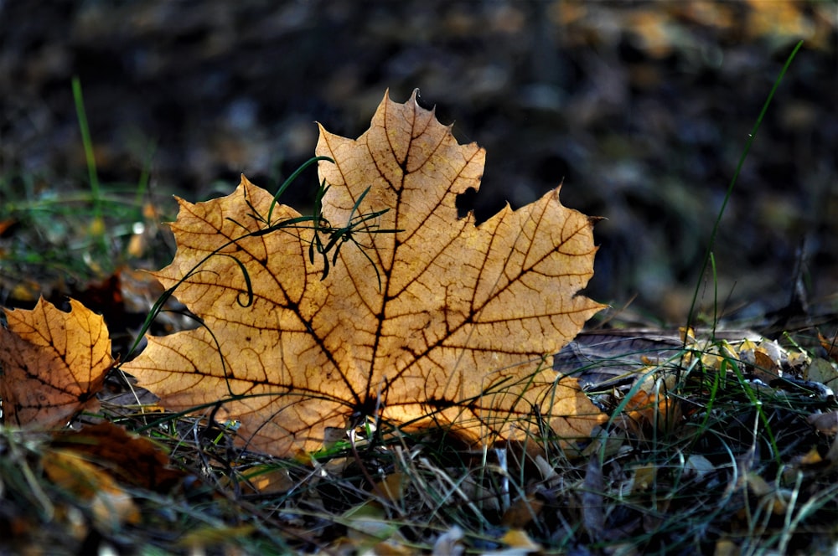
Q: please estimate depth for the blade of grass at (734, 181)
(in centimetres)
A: 32 cm
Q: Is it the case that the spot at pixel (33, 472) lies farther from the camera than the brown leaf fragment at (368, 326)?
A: No
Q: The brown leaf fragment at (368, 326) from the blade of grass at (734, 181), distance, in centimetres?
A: 11 cm
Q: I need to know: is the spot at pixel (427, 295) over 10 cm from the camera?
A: Yes
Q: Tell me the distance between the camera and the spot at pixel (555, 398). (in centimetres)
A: 31 cm
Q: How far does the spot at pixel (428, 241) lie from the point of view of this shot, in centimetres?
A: 31 cm
